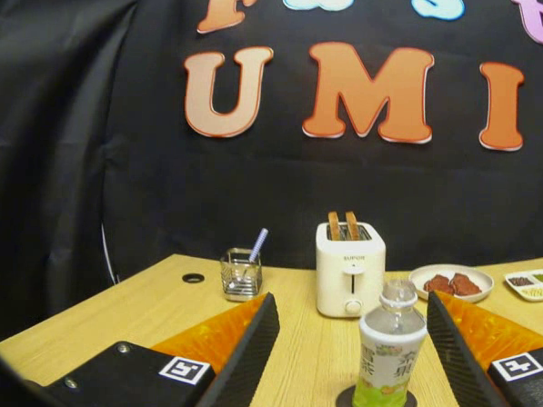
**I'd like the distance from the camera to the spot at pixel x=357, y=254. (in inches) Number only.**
19.0

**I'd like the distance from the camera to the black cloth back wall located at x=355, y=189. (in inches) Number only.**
31.2

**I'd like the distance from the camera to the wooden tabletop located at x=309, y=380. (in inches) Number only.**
13.6

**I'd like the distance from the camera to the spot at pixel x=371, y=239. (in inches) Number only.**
20.5

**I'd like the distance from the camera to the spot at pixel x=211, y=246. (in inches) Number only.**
36.7

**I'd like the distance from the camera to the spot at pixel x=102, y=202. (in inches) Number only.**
36.5

